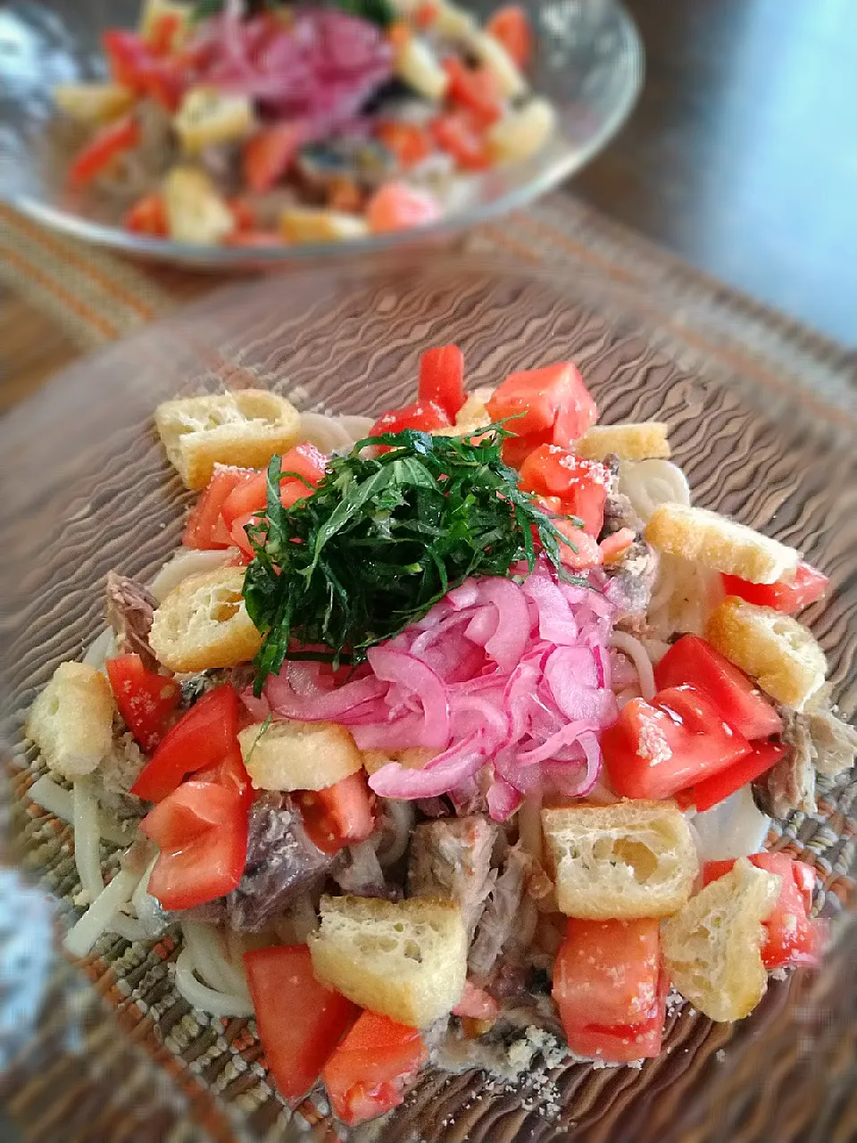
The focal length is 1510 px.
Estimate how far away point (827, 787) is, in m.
0.294
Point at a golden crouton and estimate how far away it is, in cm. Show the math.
Position in the image: (769, 649)
Edge pixels: (715, 608), (819, 688)
Size in the image = sqrt((819 - 715)**2 + (688 - 608)**2) = 131 px
Actual size ~ 2.5 cm
Depth = focal length * actual size / size in the image = 1510 * 2.5 / 131 = 28.8 cm
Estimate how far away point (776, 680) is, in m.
0.283
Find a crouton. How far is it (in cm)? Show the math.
Position in the image: (722, 942)
Edge pixels: (702, 1012), (745, 858)
Size in the image = sqrt((745 - 702)**2 + (1012 - 858)**2) = 160 px
Actual size ~ 2.8 cm
Depth = focal length * actual size / size in the image = 1510 * 2.8 / 160 = 26.4 cm
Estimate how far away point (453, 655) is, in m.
0.272
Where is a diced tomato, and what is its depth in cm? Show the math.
Position in the image: (295, 1015)
Edge pixels: (278, 946), (311, 1086)
Size in the image = sqrt((311 - 278)**2 + (1086 - 946)**2) = 144 px
Actual size ~ 2.6 cm
Depth = focal length * actual size / size in the image = 1510 * 2.6 / 144 = 27.3 cm
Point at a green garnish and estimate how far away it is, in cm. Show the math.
Position in the image: (386, 543)
Edge pixels: (248, 612), (515, 479)
Size in the image = sqrt((515 - 248)**2 + (612 - 479)**2) = 298 px
Actual size ~ 5.4 cm
Depth = focal length * actual size / size in the image = 1510 * 5.4 / 298 = 27.4 cm
